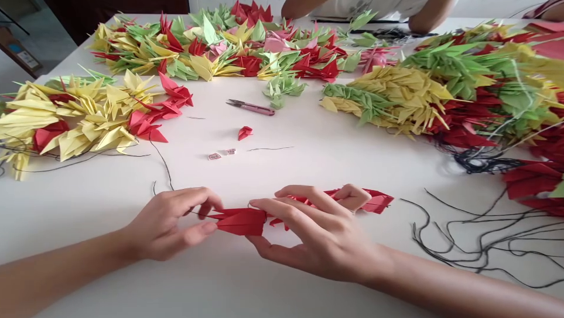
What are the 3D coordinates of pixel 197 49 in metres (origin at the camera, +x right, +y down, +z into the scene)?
(-0.196, -0.345, 0.386)

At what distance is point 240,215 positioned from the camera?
0.594 ft

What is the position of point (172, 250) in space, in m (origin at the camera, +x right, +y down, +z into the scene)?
(-0.089, 0.100, 0.135)

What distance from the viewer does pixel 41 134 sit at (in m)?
0.196

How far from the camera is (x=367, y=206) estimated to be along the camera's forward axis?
0.951 ft

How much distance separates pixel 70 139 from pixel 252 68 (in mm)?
428

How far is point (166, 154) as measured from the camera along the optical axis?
0.264 meters

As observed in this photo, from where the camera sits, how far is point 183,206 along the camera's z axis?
16.2 centimetres

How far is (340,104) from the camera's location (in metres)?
0.413

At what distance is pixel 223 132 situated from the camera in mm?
320

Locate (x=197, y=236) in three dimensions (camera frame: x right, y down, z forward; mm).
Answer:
(-69, 85, 141)

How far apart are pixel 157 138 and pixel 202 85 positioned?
0.680 feet

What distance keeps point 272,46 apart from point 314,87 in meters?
0.176

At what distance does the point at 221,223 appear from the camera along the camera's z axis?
17.0 cm

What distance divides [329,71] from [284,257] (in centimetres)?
48.9

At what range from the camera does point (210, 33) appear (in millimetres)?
383

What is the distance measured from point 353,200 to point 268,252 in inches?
4.14
